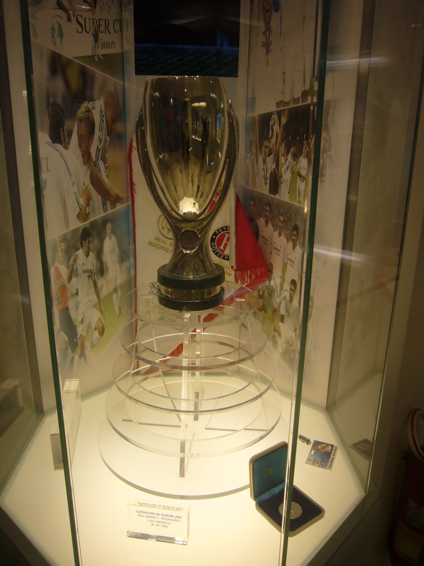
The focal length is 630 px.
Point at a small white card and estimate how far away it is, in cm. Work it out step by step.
Location: (158, 522)
Endpoints: (128, 516), (187, 527)
Apparent size = sqrt((187 - 128)**2 + (527 - 516)**2) = 60 px
Physical size ~ 10.2 cm
Distance = focal length * physical size / apparent size = 630 * 10.2 / 60 = 107.1 cm
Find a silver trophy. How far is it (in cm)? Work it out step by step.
Location: (189, 178)
Endpoints: (185, 76), (192, 309)
Apparent size = sqrt((192 - 185)**2 + (309 - 76)**2) = 233 px
Physical size ~ 39.4 cm
Distance = focal length * physical size / apparent size = 630 * 39.4 / 233 = 106.5 cm
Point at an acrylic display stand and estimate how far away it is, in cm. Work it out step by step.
Location: (189, 396)
Endpoints: (167, 494), (224, 284)
Apparent size = sqrt((224 - 167)**2 + (494 - 284)**2) = 218 px
Physical size ~ 43.3 cm
Distance = focal length * physical size / apparent size = 630 * 43.3 / 218 = 125.1 cm
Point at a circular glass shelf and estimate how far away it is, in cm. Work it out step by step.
Location: (208, 317)
Endpoints: (126, 308), (256, 305)
Apparent size = sqrt((256 - 126)**2 + (308 - 305)**2) = 130 px
Physical size ~ 26.0 cm
Distance = focal length * physical size / apparent size = 630 * 26.0 / 130 = 126.0 cm
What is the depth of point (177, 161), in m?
1.045
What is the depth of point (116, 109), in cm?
123.7
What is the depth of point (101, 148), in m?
1.209
